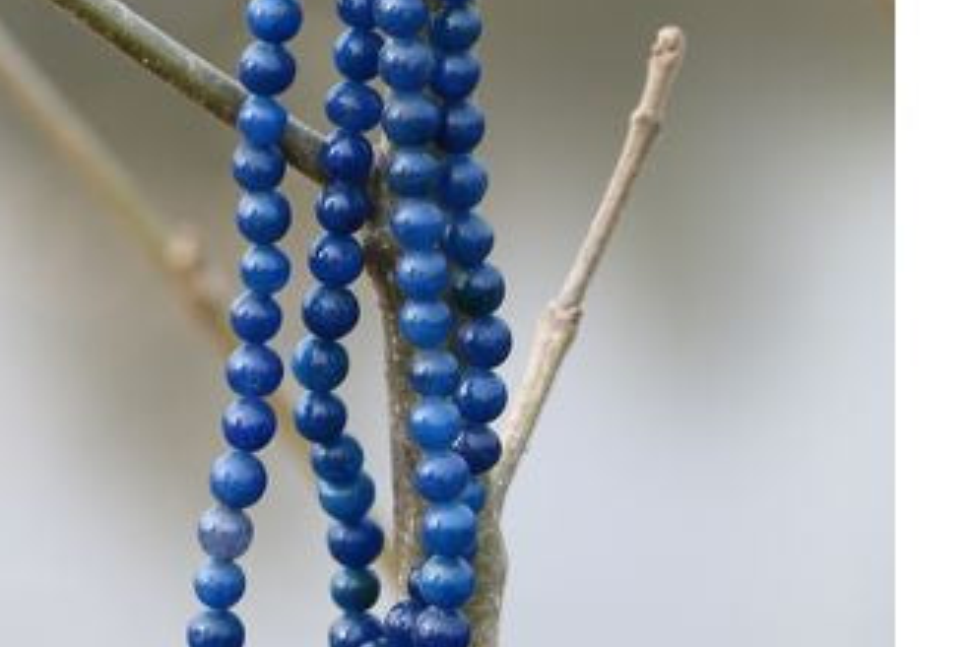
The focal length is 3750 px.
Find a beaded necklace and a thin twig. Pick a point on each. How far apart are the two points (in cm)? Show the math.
Beaded necklace: at (420, 196), depth ≈ 57.0 cm
Thin twig: at (589, 258), depth ≈ 61.7 cm
Offset across the image ≈ 3.0 cm
Depth offset = 61.7 - 57.0 = 4.7 cm
Total distance = sqrt(offset across the image^2 + depth offset^2) = sqrt(3.0^2 + 4.7^2) = 5.6 cm
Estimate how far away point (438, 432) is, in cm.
56.3
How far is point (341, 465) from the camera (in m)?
0.589
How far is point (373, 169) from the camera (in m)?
0.579
